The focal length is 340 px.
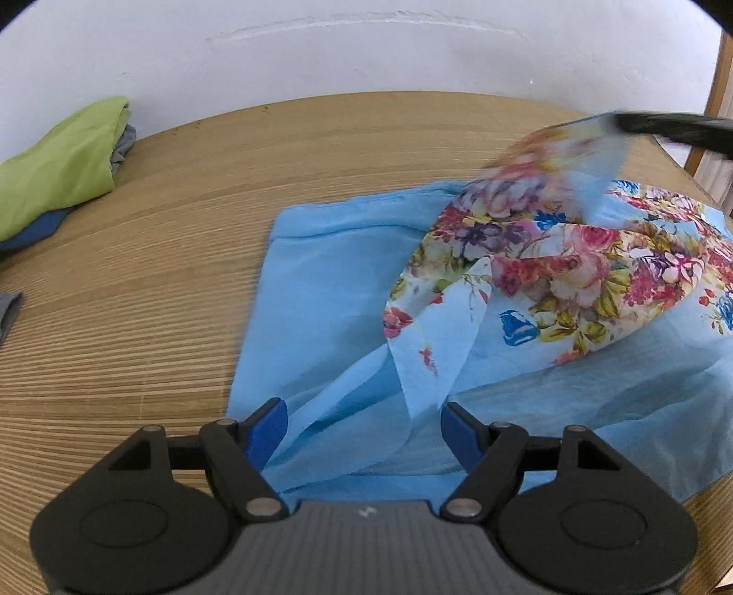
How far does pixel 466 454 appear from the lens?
10.3cm

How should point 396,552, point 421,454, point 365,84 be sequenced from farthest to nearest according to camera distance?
point 365,84, point 421,454, point 396,552

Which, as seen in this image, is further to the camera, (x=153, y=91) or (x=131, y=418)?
(x=153, y=91)

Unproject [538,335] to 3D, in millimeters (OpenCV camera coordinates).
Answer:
(112, 10, 203)

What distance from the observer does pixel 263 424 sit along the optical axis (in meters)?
0.107

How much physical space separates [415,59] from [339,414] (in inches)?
26.26

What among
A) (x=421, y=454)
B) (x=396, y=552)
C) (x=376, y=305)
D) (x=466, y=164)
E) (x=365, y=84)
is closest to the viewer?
(x=396, y=552)

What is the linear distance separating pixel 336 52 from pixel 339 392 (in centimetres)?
62.5

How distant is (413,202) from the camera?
0.301 meters

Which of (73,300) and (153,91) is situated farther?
(153,91)

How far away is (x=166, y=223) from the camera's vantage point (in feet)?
1.053

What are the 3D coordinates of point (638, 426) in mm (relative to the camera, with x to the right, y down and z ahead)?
(178, 69, 162)

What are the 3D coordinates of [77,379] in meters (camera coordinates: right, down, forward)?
(-0.237, 0.049, 0.204)

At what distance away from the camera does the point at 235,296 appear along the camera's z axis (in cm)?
24.7

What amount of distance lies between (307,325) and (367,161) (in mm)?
238

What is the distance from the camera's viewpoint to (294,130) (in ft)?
1.456

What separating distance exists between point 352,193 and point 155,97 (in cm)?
53.0

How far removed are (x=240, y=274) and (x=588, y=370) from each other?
269mm

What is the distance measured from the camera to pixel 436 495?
0.152 metres

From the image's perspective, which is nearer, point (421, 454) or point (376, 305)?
point (421, 454)

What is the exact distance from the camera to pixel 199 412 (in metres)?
0.191

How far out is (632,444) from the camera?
6.14 inches

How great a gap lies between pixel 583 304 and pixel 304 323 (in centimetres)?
19.3
